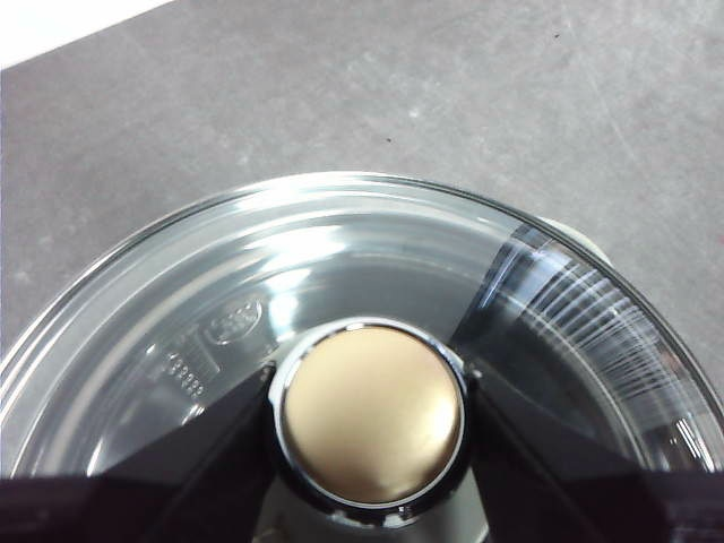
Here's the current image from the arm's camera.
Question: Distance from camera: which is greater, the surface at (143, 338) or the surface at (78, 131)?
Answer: the surface at (78, 131)

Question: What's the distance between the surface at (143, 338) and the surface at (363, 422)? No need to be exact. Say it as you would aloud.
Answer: eleven centimetres

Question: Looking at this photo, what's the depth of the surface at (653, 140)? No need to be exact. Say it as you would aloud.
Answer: forty-four centimetres

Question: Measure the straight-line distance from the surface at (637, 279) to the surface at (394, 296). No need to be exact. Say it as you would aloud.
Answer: twenty-five centimetres

